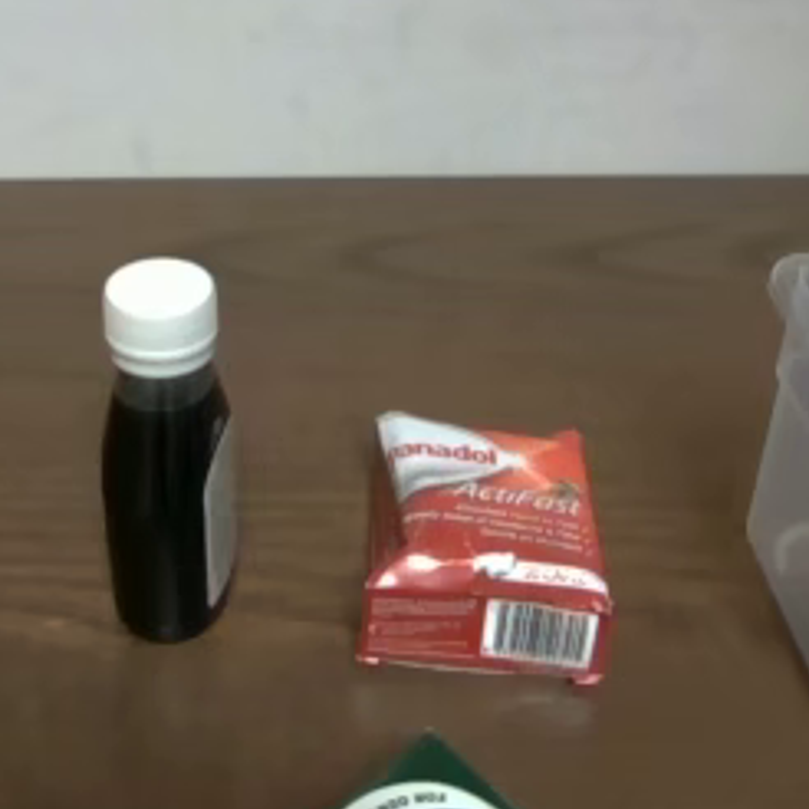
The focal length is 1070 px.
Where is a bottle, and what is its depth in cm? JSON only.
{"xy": [169, 471], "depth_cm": 29.0}
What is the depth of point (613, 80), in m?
0.592
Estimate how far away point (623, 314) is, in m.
0.489
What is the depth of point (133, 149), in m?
0.608
